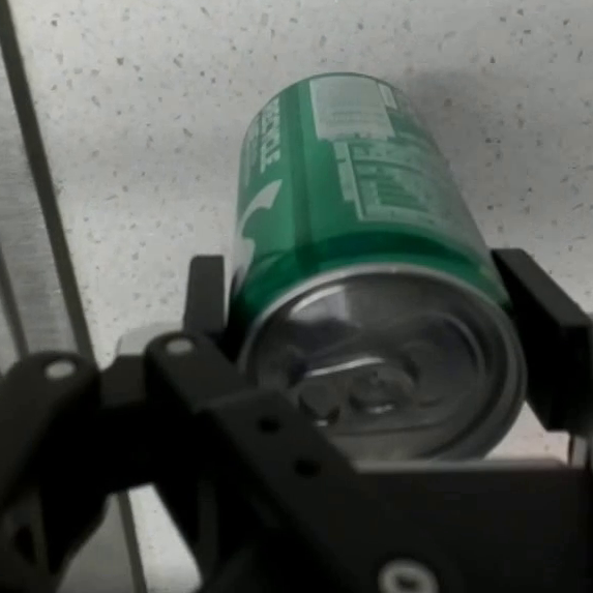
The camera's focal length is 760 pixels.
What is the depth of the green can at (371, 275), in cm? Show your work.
Physical size ~ 5.3 cm
Opposite edges: (230, 336), (478, 231)
Apparent size = sqrt((478 - 230)**2 + (336 - 231)**2) = 269 px
Depth = focal length * physical size / apparent size = 760 * 5.3 / 269 = 15.0 cm
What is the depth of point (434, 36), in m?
0.27
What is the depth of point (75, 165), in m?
0.30
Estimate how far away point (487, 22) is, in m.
0.27
